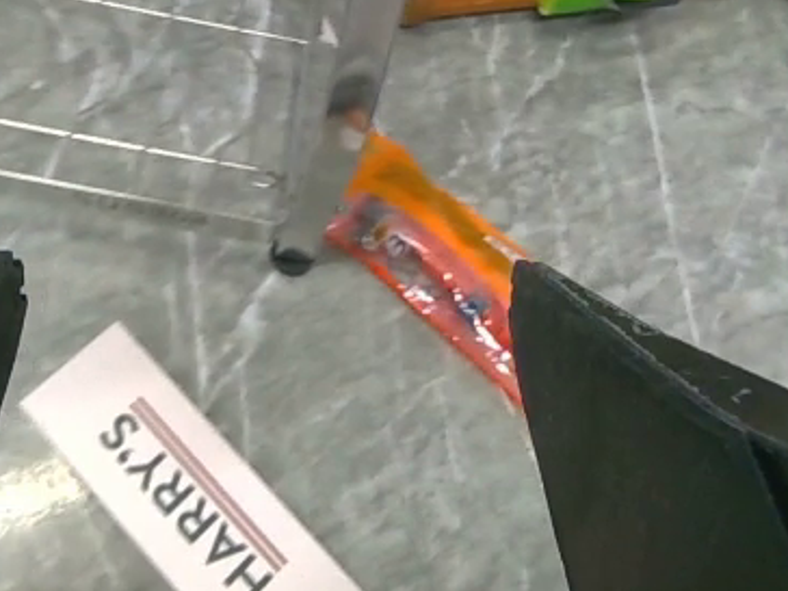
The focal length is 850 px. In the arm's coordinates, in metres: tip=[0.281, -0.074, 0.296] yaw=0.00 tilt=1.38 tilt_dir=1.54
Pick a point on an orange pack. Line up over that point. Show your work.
Orange pack: pixel (442, 269)
Spot straight below the gripper: (190, 485)
Gap right in the picture ≈ 0.125 m
Gap up in the picture ≈ 0.114 m
Picture right, in the arm's axes = (cos(yaw), sin(yaw)) = (cos(0.00), sin(0.00)) = (1.000, 0.000)
Picture up, in the arm's axes = (-sin(yaw), cos(yaw)) = (0.000, 1.000)
Move = gap right × picture right + gap up × picture up = 0.125 × (1.000, 0.000) + 0.114 × (0.000, 1.000) = (0.125, 0.114) m
Target = tip + move = (0.281, -0.074) + (0.125, 0.114) = (0.406, 0.040) m
Length of the move = √(0.125² + 0.114²) = 0.169 m
Already lined up (within 0.02 m)? 0.169 ≥ 0.02, so no
